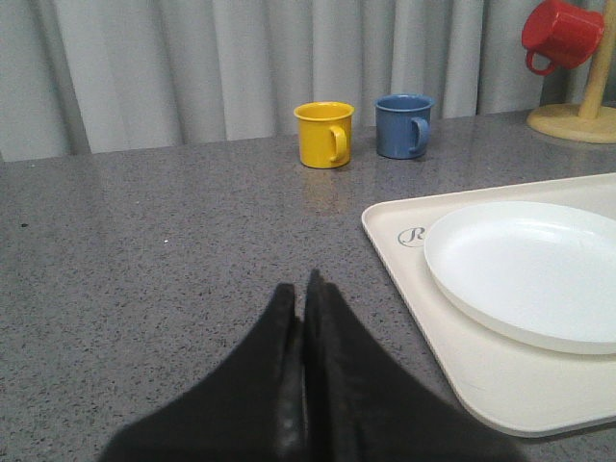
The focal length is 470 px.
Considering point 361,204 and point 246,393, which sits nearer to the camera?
point 246,393

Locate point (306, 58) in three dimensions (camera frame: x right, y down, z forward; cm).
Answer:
(-0.3, -22.3, 69.8)

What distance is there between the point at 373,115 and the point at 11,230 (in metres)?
0.518

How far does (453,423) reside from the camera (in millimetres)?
64

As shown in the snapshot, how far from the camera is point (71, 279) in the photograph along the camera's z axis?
41.1 cm

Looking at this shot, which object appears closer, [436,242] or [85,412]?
[85,412]

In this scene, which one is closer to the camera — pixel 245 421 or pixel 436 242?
pixel 245 421

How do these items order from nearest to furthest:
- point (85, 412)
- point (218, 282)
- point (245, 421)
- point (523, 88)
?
point (245, 421) < point (85, 412) < point (218, 282) < point (523, 88)

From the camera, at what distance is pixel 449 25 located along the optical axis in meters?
0.711

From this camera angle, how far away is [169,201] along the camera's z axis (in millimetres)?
542

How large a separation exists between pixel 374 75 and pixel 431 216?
331mm

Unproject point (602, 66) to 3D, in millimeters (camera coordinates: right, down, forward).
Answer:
(399, -194, 648)

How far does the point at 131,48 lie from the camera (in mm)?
638

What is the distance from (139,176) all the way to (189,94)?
0.515 feet

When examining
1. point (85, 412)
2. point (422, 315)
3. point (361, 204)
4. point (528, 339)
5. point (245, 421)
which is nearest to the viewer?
point (245, 421)

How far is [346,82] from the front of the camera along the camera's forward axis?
28.16 inches

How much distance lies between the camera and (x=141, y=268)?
0.421 metres

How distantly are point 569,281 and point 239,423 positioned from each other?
37.6cm

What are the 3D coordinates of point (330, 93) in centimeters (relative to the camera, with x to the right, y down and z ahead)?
(3.3, -17.5, 71.6)

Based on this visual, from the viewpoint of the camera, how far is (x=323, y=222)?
478mm

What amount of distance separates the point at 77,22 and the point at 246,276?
1.446 feet

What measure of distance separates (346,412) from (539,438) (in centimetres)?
24.3

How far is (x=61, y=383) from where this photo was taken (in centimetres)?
30.8
